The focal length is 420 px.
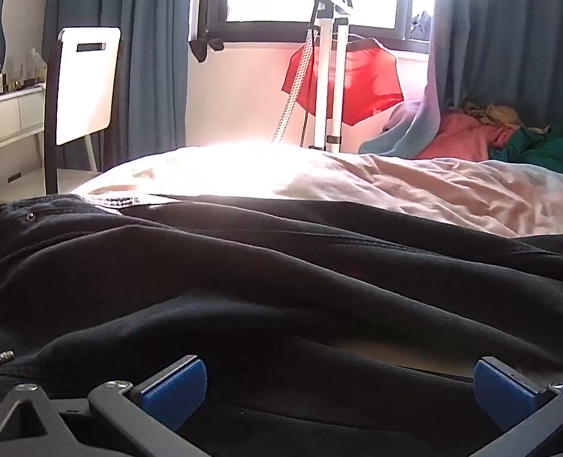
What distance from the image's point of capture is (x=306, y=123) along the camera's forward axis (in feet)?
4.864

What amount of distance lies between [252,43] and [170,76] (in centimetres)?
38.4

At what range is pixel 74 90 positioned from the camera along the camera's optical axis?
3.898 ft

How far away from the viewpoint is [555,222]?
48.8cm

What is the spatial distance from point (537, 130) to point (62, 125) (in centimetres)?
159.3

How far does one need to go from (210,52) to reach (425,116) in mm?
980

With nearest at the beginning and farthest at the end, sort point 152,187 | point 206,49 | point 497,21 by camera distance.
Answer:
point 152,187
point 497,21
point 206,49

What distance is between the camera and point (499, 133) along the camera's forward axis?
4.533 ft

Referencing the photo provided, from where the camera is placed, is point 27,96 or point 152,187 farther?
point 27,96

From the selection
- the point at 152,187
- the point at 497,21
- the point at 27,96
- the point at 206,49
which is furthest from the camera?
the point at 206,49

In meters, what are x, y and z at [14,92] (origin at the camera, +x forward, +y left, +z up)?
(1.160, 0.920, 0.471)

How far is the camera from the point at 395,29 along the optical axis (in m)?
1.725

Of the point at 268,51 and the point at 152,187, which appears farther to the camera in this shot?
the point at 268,51

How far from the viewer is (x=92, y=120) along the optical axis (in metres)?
1.353

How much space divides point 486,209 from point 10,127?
140.9cm

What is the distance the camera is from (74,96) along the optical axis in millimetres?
1206

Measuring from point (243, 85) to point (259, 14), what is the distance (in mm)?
378

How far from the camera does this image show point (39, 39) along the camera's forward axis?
166.9 centimetres

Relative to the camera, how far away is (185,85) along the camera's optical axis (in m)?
1.727

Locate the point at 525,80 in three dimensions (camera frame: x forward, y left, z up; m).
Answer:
(1.544, -1.046, 0.687)

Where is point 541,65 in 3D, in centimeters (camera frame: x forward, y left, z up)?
(149.3, -110.9, 75.6)

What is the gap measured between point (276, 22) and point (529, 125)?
122.1 centimetres
